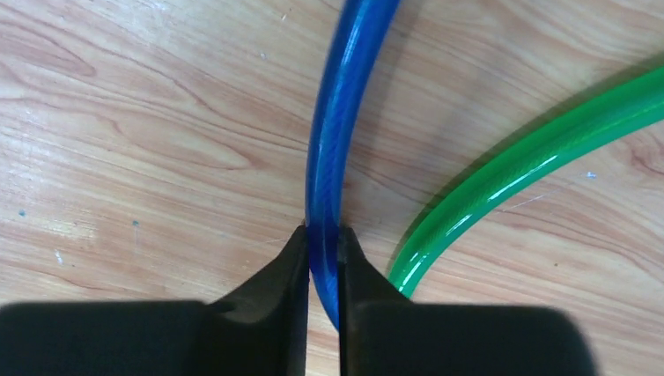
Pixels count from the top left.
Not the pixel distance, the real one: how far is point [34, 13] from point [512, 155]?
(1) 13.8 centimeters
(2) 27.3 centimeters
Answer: 1
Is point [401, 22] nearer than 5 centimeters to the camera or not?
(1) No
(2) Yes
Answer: 1
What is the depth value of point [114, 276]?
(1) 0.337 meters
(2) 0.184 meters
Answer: 2
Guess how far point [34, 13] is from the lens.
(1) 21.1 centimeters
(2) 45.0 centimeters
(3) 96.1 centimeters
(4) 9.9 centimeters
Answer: 4
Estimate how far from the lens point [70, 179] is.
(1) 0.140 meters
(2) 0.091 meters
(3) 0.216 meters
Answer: 1
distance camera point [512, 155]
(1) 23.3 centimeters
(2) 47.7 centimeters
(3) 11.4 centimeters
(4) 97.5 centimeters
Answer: 3
